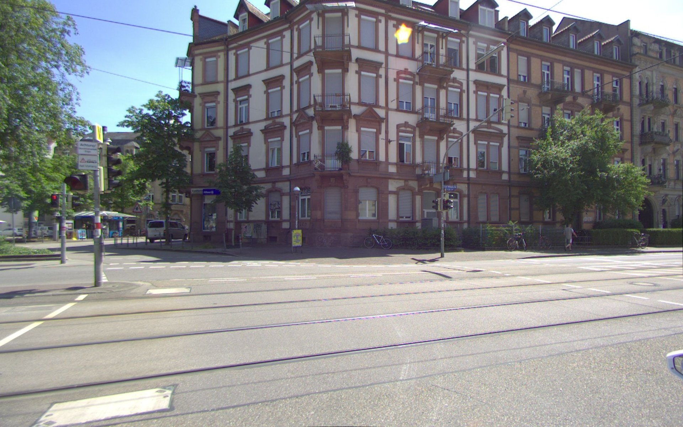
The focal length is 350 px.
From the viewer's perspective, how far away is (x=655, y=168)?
34.1 meters

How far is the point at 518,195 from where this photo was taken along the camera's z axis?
2822 cm

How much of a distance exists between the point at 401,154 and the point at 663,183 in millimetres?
28384

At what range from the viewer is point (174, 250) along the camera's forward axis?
2249cm

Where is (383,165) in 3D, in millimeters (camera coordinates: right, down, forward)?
(2658, -3245, 23550)

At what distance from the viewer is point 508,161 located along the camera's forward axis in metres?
27.7

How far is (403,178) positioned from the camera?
24103 mm

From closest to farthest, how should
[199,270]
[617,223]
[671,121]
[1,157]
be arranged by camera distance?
[199,270], [1,157], [617,223], [671,121]

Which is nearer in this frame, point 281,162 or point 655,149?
point 281,162

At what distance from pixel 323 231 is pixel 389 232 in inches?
165

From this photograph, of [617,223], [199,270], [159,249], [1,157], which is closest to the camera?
[199,270]

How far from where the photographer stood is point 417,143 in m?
24.7

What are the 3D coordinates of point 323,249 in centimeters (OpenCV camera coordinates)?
(-128, 196, 2127)

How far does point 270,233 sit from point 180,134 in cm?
968

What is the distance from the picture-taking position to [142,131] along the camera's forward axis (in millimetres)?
24736

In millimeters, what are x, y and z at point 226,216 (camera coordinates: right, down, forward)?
(-9445, 67, 28108)

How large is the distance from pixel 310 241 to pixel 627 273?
1620 cm

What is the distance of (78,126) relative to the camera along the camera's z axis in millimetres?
17952

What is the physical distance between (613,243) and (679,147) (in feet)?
71.3

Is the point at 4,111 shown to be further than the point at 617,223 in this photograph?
No

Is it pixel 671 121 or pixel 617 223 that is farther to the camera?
pixel 671 121

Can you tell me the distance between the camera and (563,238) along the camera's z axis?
843 inches

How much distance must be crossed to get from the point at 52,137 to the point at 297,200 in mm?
13451
